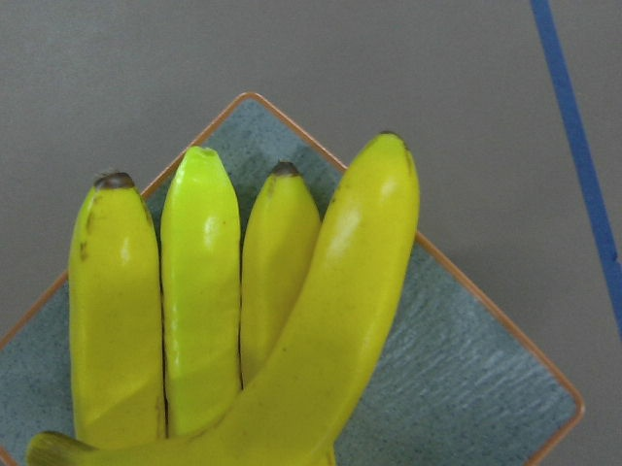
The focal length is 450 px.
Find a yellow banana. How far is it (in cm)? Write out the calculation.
Position in the image: (199, 230)
Opposite edges: (163, 291), (239, 291)
Apparent size = 239 − 163 = 76 px
Physical size ≈ 3.2 cm
Depth = focal length × physical size ÷ apparent size = 450 × 3.2 ÷ 76 = 18.9 cm
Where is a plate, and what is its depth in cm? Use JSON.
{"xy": [463, 390], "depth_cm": 20.1}
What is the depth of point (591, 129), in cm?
25.8
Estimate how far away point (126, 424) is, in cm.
17.8
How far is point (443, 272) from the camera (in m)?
0.204
